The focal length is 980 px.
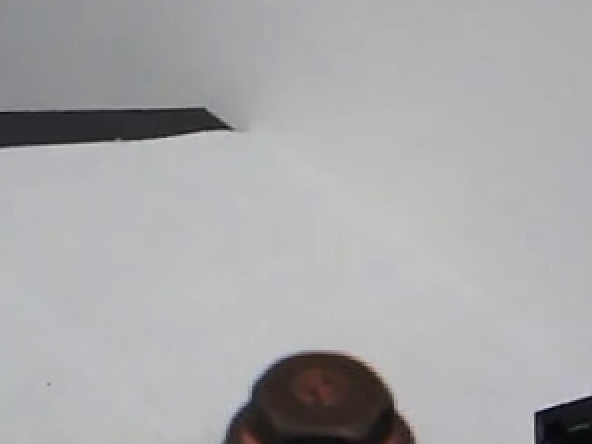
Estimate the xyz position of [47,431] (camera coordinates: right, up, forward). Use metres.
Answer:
(-0.116, -0.098, 0.461)

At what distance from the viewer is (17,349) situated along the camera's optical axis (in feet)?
1.662

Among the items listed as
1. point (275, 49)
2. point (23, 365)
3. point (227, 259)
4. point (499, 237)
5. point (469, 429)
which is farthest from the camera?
point (275, 49)

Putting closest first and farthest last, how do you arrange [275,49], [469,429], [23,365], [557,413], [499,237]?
[557,413], [23,365], [469,429], [499,237], [275,49]

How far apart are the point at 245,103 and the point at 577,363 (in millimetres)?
376

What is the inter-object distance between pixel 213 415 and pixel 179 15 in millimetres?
515

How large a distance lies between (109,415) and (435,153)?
40.7cm

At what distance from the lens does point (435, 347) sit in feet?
2.311

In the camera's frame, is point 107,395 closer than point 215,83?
Yes

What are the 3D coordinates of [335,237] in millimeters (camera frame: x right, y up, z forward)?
(32, -12, 809)

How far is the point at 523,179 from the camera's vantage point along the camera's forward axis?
0.764 meters

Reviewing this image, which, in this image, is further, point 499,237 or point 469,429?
point 499,237

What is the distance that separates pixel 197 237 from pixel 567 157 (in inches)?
11.09

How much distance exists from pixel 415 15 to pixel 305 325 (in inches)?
11.30

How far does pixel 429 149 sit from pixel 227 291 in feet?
0.798

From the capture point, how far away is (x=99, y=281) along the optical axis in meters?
0.598

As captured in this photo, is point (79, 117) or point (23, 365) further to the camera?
point (79, 117)

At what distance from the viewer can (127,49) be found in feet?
3.232

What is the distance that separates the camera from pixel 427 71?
798mm

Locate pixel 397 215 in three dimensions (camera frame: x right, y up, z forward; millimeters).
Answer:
(86, 6, 834)

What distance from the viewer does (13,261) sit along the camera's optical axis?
57.9cm

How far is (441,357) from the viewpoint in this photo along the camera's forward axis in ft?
2.278

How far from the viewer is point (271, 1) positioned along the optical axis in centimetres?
87.6
